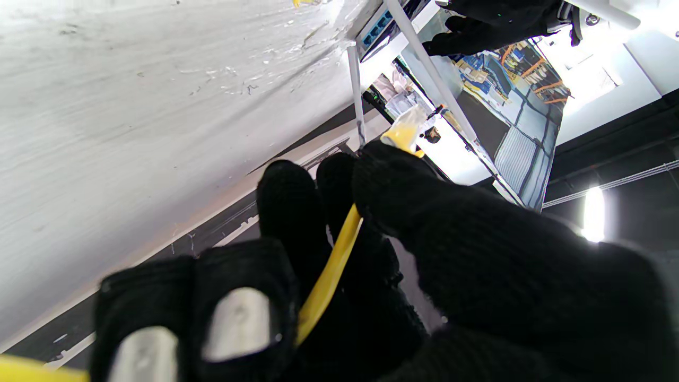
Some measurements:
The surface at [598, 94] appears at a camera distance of 347.9 centimeters.
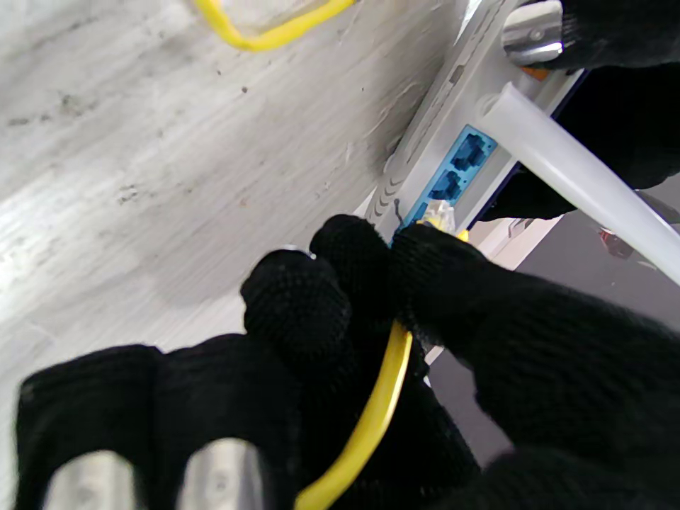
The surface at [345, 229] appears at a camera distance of 11.1 centimeters.
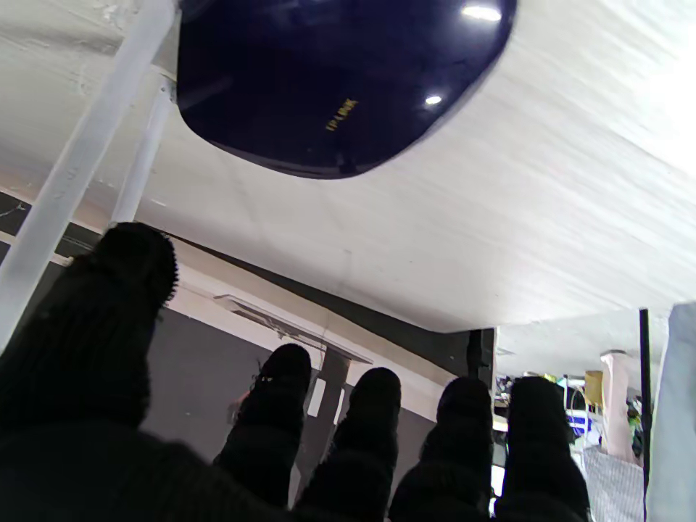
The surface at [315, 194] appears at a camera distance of 34.9 centimeters.
